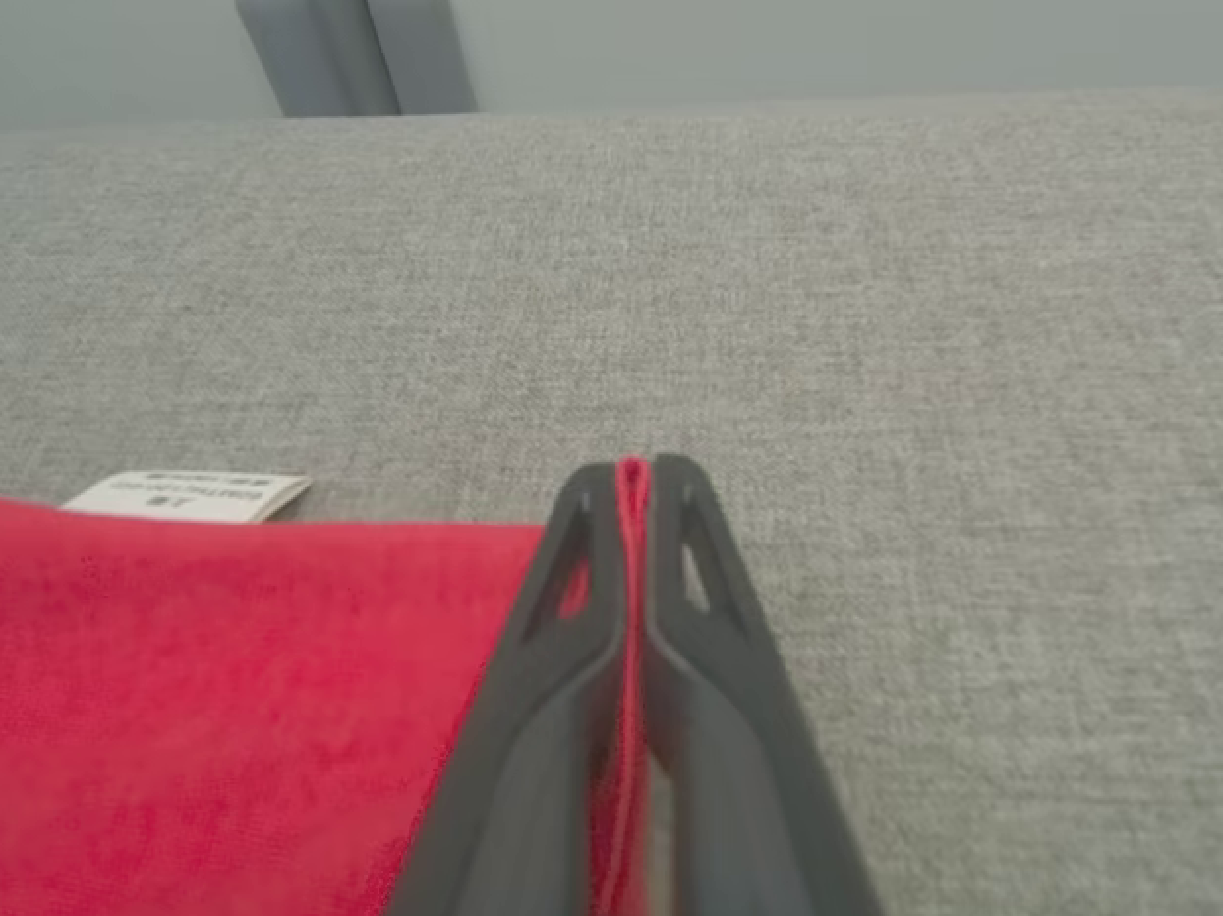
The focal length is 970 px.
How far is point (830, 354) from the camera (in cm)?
14.3
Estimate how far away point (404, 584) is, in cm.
11.6
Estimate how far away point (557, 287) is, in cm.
15.9
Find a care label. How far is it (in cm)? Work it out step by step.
Position in the image: (187, 498)
Edge pixels: (75, 496), (301, 496)
Size in the image = 301 - 75 = 226 px
True size ≈ 3.2 cm
Distance from the camera = focal length · true size / size in the image = 970 · 3.2 / 226 = 13.7 cm
